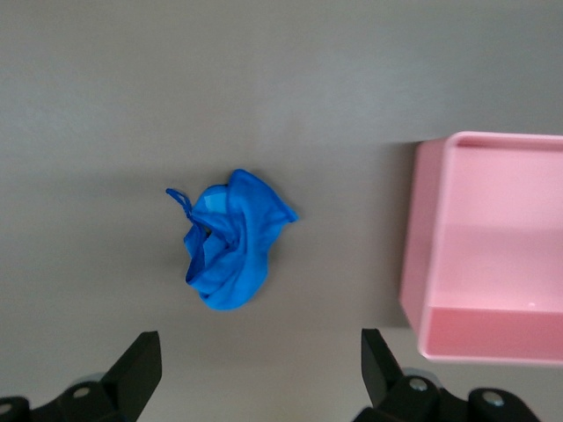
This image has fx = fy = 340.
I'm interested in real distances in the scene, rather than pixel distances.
**Question:** Measure how far the spot at pixel (416, 30) and the spot at pixel (369, 153) are from each other.
**Answer:** Roughly 14.3 centimeters.

**Question:** delta depth the spot at pixel (404, 345) vs the spot at pixel (113, 369)?
**Answer:** Roughly 34.5 centimeters.

**Question:** Camera distance of the spot at pixel (58, 24)?
**Answer:** Roughly 38.1 centimeters.

